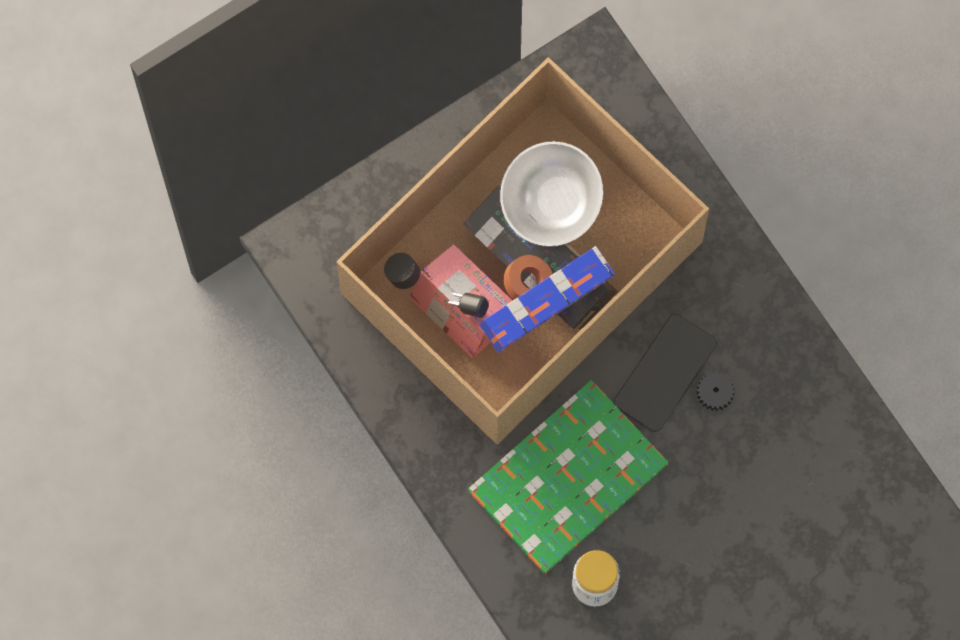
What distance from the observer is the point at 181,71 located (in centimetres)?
525.2

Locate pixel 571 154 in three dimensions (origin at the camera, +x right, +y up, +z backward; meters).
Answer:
(0.123, 0.222, -5.181)

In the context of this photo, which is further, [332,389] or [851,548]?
[332,389]

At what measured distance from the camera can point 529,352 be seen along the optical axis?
524.8 centimetres

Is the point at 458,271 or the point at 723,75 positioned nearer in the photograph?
the point at 458,271

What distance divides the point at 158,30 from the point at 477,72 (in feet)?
1.868

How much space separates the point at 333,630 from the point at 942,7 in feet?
4.699

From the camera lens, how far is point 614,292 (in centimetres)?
522.7

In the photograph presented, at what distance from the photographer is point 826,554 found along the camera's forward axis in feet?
17.001

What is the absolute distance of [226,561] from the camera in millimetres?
6111

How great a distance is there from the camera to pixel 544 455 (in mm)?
5200

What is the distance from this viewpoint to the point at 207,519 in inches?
241.26

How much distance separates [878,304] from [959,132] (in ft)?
1.053

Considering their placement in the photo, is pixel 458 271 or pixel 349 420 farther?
pixel 349 420

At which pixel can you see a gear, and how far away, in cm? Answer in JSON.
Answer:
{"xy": [718, 385], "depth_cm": 522.2}

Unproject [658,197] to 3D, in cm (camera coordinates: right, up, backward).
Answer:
(24.4, 16.7, -526.8)

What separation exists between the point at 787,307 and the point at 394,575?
1.091 m

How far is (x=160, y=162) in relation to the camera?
219.93 inches

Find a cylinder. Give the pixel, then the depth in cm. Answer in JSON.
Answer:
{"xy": [402, 270], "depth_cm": 516.7}
